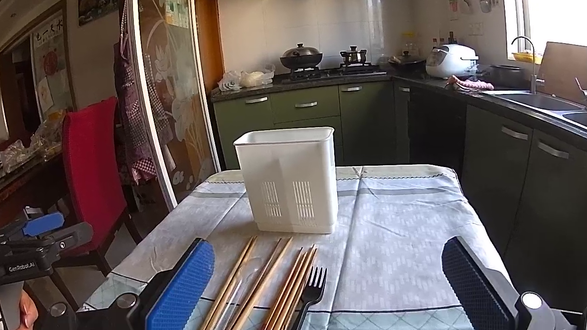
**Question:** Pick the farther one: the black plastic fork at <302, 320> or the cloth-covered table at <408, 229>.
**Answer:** It would be the cloth-covered table.

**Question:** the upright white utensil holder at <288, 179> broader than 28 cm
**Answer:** Nope

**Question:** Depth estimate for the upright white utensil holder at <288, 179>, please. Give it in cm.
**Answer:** I'd estimate 40.2 cm.

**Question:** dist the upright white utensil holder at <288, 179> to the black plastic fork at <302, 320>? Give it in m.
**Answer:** roughly 0.198 m

